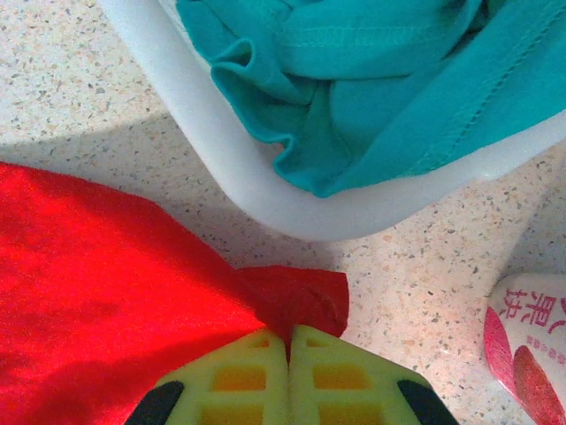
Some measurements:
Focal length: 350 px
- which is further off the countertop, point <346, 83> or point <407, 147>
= point <407, 147>
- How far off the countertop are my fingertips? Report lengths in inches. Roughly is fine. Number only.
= 4
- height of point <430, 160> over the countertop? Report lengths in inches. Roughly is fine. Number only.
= 5
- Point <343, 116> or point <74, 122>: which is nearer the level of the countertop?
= point <74, 122>
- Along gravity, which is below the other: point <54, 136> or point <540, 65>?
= point <54, 136>
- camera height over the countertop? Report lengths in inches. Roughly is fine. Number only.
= 8
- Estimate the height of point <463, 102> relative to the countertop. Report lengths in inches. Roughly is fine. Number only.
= 4
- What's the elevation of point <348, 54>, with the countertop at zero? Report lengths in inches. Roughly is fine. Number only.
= 3
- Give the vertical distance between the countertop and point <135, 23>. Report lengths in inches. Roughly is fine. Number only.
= 4
